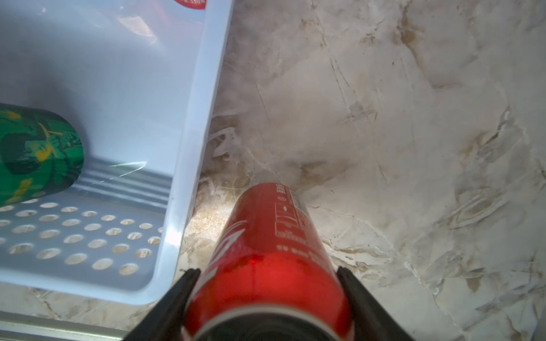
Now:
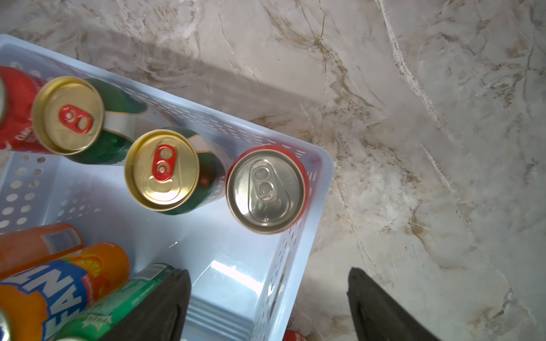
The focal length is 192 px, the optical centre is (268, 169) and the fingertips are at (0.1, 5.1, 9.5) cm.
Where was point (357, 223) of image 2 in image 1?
[330, 31]
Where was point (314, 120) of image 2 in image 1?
out of view
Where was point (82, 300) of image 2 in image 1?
out of view
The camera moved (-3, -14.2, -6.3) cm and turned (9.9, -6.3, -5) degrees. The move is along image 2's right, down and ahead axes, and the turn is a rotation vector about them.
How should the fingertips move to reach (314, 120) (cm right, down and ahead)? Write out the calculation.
Match in image 1: out of view, so can't triangulate
Estimated depth ~ 24.8 cm
Right of the camera ~ 5.9 cm
Down from the camera ~ -5.9 cm
From the fingertips = (right, down, depth) - fingertips = (5.9, -5.9, 24.8) - (0.1, 5.1, 9.5) = (5.8, -11.0, 15.3) cm
Is that point where the fingertips would close? no
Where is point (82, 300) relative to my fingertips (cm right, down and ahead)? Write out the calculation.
Match in image 1: out of view, so can't triangulate
Estimated depth ~ 18.0 cm
Right of the camera ~ -17.6 cm
Down from the camera ~ 11.5 cm
From the fingertips = (right, down, depth) - fingertips = (-17.6, 11.5, 18.0) - (0.1, 5.1, 9.5) = (-17.7, 6.4, 8.5) cm
Is that point where the fingertips would close? no
